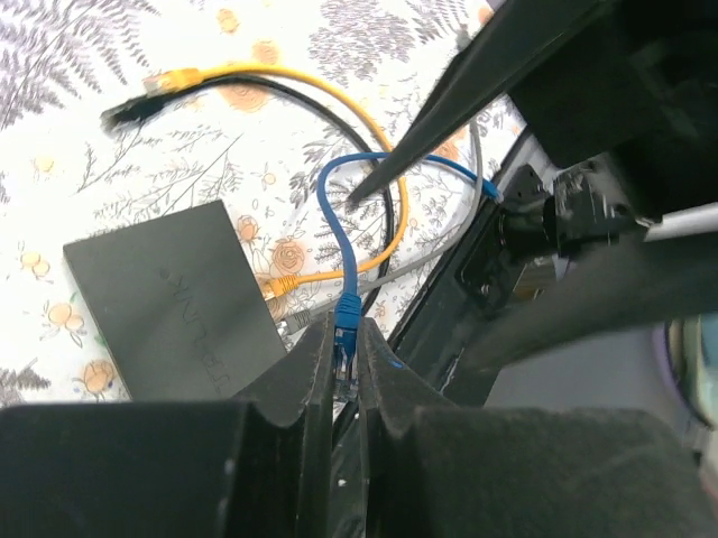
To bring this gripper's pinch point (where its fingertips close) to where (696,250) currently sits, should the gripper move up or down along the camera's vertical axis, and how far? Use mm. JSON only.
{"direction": "up", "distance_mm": 24}

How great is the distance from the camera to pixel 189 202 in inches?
12.32

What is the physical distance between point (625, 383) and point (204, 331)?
1.885 ft

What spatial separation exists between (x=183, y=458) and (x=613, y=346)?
67.4 cm

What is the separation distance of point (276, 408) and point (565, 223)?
39.2 centimetres

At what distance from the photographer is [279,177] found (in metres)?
0.355

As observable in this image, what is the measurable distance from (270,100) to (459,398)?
0.321m

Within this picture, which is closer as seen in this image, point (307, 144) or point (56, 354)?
point (56, 354)

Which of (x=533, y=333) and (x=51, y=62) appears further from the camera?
(x=51, y=62)

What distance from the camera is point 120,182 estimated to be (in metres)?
0.290

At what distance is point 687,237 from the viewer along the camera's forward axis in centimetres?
13.3

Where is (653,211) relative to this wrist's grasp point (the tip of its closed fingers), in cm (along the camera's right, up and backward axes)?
(11.5, 4.1, -1.3)

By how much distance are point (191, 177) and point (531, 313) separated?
0.837ft

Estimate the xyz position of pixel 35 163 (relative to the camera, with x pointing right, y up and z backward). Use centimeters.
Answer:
(-19.3, 6.7, -26.6)

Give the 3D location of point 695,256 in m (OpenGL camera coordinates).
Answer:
(0.096, 0.005, -0.121)

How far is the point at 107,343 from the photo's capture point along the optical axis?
25.1 cm

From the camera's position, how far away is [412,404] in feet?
0.252

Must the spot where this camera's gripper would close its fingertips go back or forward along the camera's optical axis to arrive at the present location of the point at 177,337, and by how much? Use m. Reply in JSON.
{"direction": "forward", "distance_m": 0.123}

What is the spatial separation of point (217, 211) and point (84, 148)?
0.092 m

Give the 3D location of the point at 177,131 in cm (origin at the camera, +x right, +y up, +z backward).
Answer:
(-12.4, 10.2, -31.6)

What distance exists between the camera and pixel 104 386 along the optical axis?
0.268m

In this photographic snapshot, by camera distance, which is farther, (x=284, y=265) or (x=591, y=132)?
(x=284, y=265)

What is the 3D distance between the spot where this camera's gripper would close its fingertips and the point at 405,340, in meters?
0.261

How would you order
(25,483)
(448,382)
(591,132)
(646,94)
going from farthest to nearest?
1. (448,382)
2. (591,132)
3. (646,94)
4. (25,483)

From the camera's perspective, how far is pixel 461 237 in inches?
17.69

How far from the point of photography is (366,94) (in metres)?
0.419

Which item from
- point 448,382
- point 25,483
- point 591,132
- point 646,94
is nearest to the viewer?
point 25,483
